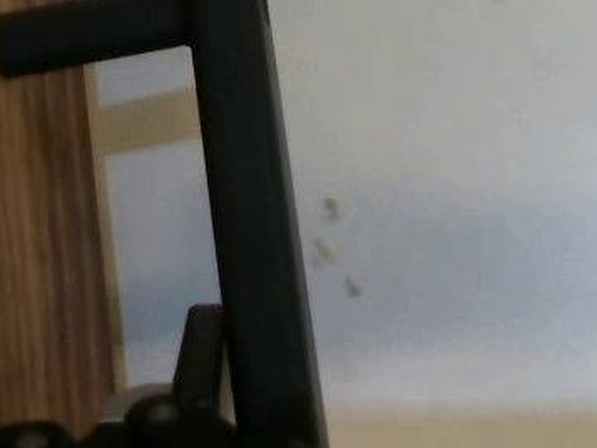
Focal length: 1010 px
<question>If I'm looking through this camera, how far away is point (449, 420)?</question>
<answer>~260mm</answer>
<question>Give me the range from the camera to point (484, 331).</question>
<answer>~261mm</answer>
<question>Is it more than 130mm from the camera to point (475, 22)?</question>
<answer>yes</answer>
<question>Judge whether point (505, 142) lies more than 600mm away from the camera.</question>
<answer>no</answer>
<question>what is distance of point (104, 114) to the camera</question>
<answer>~290mm</answer>
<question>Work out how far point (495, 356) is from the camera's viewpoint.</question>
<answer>~259mm</answer>
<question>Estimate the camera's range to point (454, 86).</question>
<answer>~270mm</answer>
